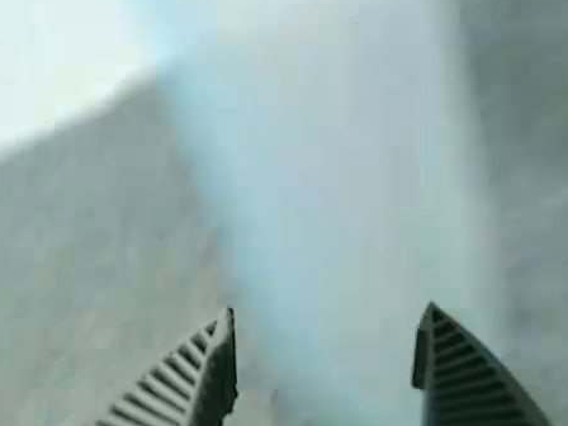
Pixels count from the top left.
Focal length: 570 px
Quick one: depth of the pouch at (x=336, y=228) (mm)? About 321 mm.
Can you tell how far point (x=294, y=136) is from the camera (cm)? Close to 37.0 cm.
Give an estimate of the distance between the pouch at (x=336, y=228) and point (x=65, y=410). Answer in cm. Looks like 16.9 cm.
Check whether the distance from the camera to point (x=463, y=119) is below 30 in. yes
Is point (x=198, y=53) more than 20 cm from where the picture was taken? yes
